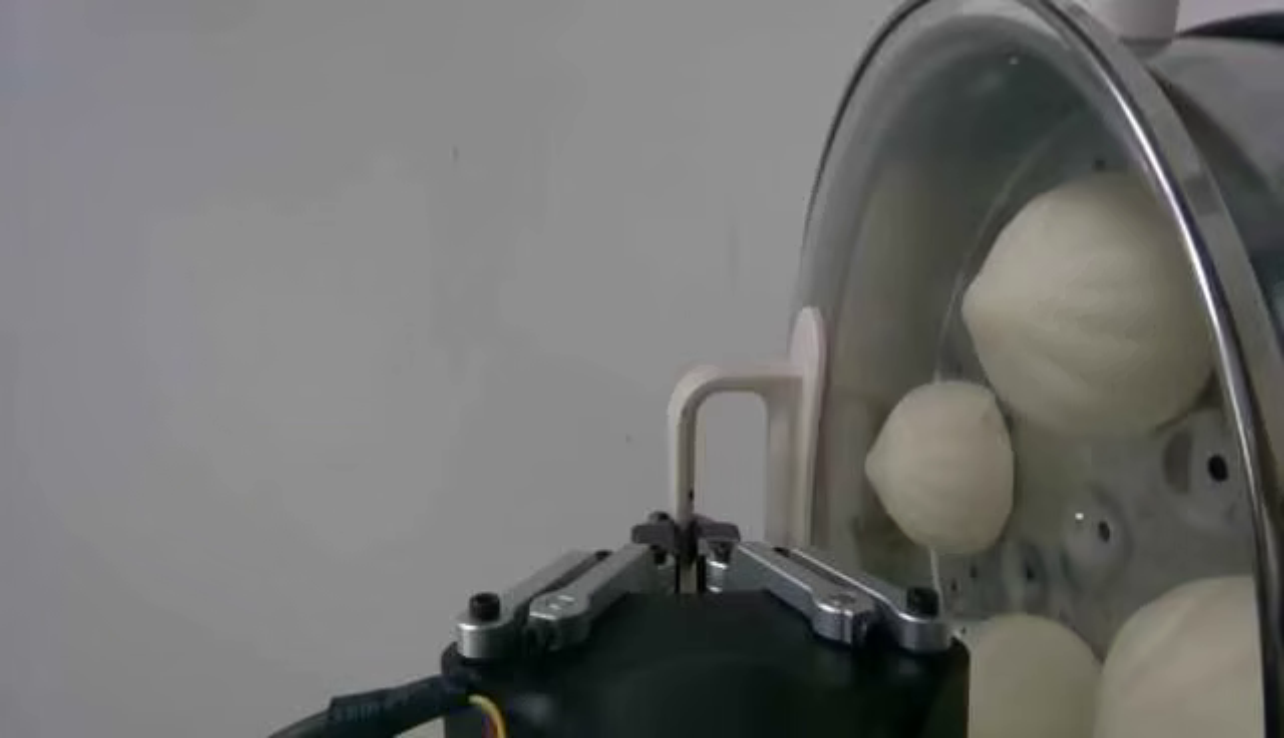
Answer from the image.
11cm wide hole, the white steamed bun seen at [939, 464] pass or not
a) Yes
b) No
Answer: a
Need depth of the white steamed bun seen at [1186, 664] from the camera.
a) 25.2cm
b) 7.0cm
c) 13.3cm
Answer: c
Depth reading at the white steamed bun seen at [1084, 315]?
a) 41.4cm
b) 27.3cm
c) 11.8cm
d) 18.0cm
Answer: d
